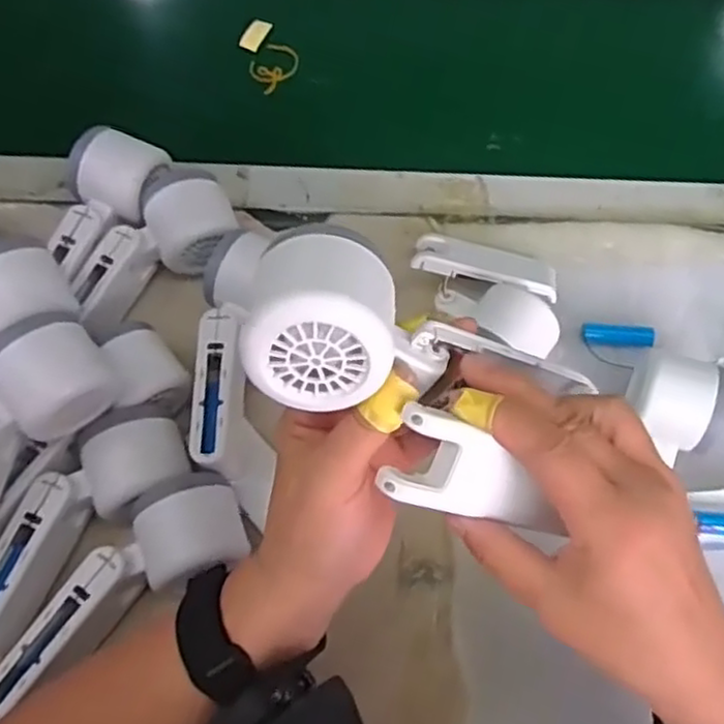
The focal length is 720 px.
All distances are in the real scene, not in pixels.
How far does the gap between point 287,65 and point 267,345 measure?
417 millimetres

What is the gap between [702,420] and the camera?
0.43 m

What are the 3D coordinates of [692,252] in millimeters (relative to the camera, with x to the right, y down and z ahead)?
(249, -83, 526)

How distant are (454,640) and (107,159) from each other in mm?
389

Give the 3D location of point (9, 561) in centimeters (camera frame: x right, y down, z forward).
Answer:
(-19.6, 11.1, 42.2)

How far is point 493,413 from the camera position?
0.27 meters

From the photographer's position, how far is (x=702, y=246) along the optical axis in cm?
52.8

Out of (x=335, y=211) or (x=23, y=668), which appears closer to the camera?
(x=23, y=668)

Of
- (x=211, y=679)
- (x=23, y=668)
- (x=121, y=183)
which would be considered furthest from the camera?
(x=121, y=183)

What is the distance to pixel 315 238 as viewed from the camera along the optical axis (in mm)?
282

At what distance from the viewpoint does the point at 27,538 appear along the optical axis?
1.406 ft

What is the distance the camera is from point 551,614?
0.28 meters

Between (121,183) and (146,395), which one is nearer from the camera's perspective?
(146,395)

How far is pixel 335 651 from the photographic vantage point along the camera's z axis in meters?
0.44

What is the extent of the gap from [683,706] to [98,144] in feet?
1.54

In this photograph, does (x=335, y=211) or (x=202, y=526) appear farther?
(x=335, y=211)

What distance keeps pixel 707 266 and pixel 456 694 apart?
348mm

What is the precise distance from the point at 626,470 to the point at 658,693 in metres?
0.09

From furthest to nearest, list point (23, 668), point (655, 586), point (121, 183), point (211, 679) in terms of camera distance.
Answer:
point (121, 183) > point (23, 668) > point (211, 679) > point (655, 586)

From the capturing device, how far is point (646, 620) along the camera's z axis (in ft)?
0.85

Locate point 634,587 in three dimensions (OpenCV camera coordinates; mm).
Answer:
(99, 81, 255)

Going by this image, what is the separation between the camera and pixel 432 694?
1.398 ft

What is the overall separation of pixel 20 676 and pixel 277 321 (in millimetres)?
278
